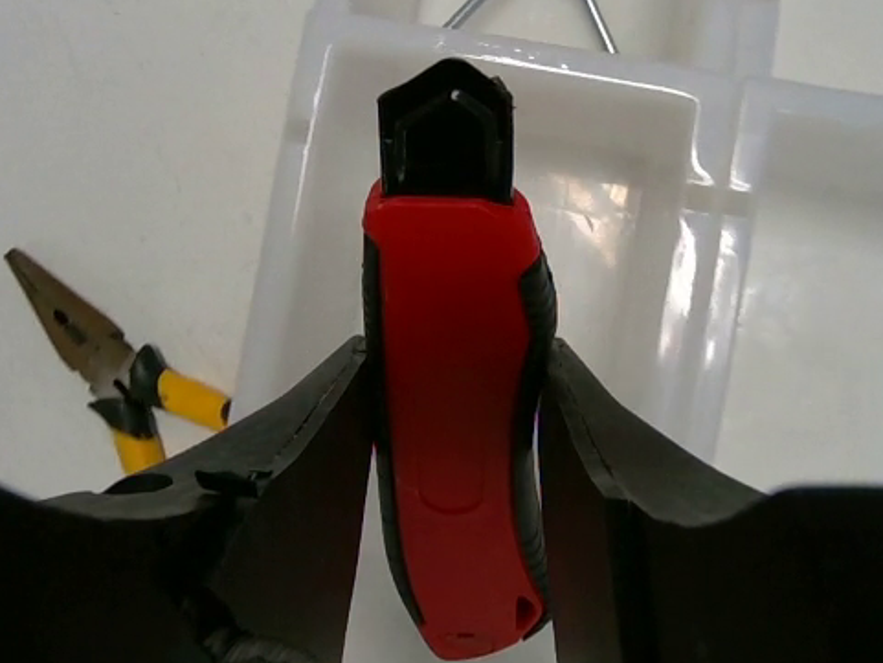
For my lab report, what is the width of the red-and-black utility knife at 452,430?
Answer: 1.2 inches
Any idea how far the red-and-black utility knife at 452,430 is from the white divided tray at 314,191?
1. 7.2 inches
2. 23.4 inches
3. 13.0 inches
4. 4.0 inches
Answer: 4
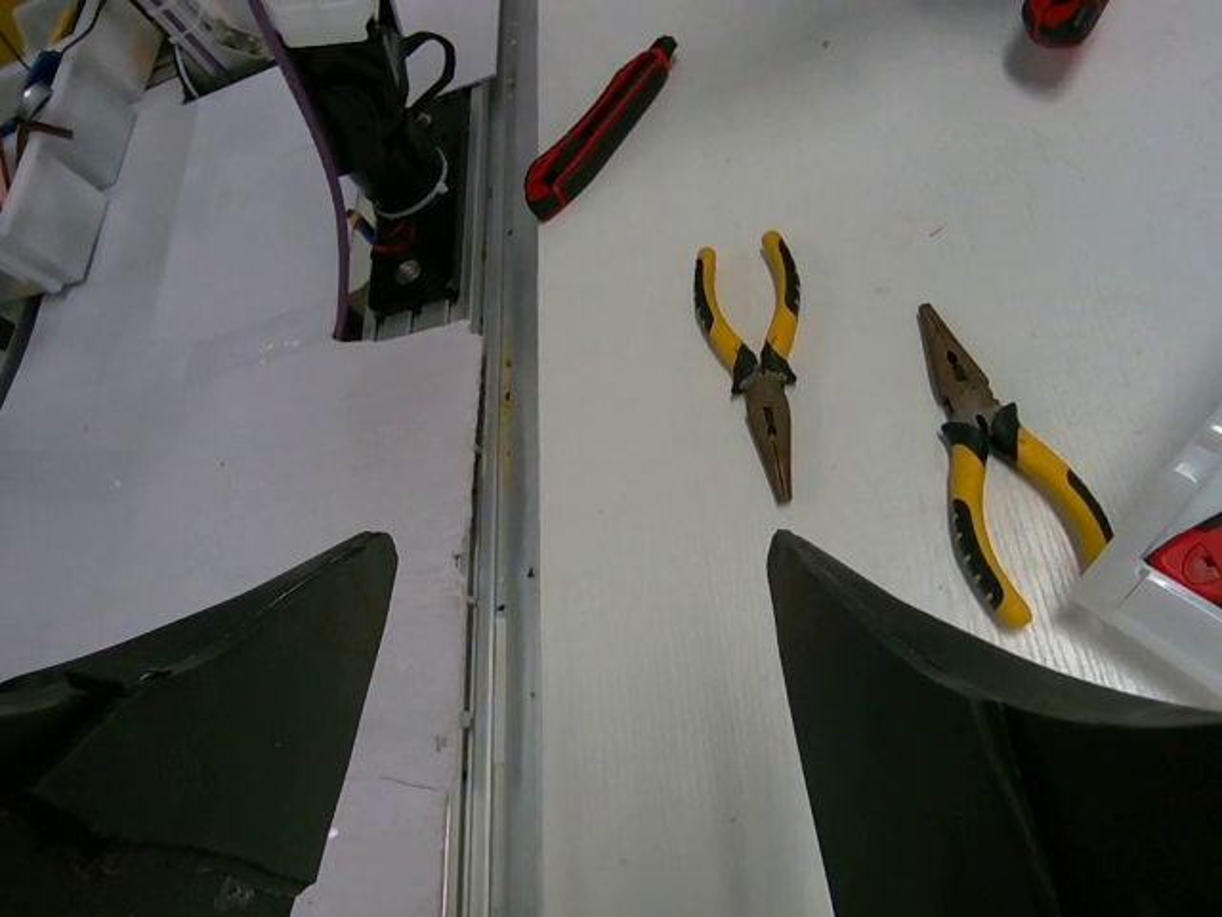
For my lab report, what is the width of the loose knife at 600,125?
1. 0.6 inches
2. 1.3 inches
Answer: 2
